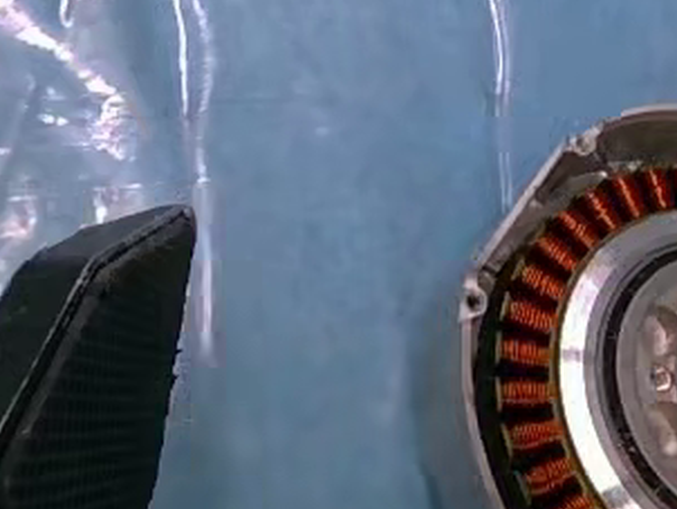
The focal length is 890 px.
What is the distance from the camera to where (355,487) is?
0.498 ft

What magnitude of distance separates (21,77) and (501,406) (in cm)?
10.4

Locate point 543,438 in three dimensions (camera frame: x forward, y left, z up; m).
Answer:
(0.136, -0.031, -0.028)

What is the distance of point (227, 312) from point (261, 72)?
5.0 cm

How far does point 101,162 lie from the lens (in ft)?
0.530

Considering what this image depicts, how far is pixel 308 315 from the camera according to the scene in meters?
0.161

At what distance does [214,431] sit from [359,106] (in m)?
0.070

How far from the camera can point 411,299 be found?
166 mm

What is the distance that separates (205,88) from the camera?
17.2cm

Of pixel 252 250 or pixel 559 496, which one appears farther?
pixel 252 250

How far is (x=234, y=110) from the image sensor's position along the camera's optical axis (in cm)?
17.2

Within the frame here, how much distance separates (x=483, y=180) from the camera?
0.180 metres

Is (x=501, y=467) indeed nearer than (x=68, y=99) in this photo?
Yes

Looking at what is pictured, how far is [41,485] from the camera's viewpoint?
0.067m

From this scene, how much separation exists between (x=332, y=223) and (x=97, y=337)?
0.095 meters

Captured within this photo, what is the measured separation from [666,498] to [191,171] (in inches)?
3.85

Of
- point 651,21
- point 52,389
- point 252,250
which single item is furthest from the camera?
point 651,21

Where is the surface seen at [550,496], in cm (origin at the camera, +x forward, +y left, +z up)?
(13.4, -3.2, -3.6)

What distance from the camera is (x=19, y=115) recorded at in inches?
6.35

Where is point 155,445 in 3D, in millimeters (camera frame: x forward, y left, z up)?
(93, 18, -19)

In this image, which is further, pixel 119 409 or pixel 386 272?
pixel 386 272

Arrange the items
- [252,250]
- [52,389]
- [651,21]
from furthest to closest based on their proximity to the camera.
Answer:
[651,21]
[252,250]
[52,389]
